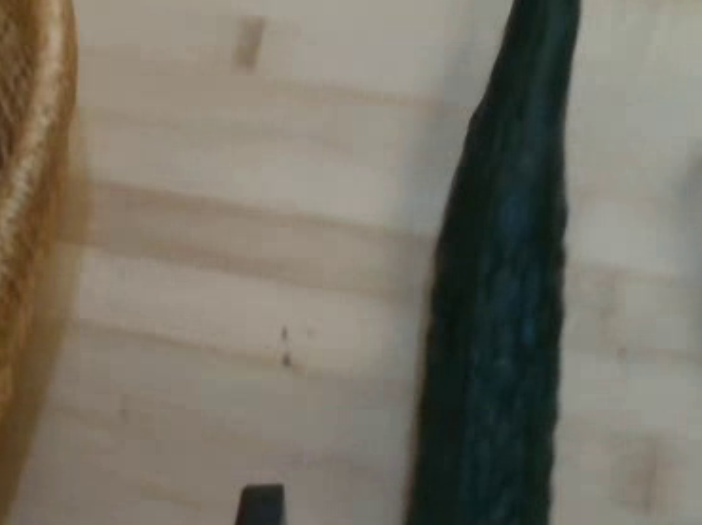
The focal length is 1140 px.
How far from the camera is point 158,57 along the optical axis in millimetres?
394

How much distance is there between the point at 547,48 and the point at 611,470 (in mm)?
121

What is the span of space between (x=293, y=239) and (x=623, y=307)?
10.2 cm

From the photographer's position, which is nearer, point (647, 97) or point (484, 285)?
point (484, 285)

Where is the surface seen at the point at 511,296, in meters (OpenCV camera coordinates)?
(0.042, 0.009, 0.301)

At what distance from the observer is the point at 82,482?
0.327 meters

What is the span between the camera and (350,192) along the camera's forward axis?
0.364 metres

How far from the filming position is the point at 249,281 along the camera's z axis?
0.353 metres

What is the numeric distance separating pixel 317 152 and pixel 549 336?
109 mm

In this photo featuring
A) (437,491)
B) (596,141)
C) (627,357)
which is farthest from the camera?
(596,141)

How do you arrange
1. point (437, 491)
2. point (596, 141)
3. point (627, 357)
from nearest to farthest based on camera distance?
1. point (437, 491)
2. point (627, 357)
3. point (596, 141)

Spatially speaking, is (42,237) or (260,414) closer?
(42,237)

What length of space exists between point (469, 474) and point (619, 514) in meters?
0.052

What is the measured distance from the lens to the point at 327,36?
0.392m

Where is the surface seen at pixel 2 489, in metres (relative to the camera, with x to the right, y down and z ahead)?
(-0.100, 0.066, 0.327)

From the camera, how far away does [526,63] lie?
33.1 centimetres

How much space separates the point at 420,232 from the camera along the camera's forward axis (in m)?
0.355

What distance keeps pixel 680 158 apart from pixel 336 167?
0.106 m

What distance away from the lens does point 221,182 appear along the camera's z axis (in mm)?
370

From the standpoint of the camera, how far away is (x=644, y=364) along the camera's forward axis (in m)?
0.327

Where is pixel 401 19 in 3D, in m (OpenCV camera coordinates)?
(0.017, -0.082, 0.392)

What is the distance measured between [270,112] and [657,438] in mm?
161
